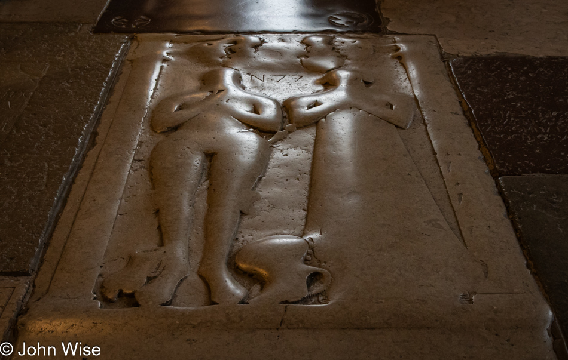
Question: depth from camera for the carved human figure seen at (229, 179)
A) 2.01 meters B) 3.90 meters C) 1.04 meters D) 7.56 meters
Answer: A

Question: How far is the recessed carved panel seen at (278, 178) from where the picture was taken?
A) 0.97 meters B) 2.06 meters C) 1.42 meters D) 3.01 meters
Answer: B

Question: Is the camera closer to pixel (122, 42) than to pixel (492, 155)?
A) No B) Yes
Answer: A

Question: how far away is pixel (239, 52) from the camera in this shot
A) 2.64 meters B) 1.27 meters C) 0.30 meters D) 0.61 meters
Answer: A

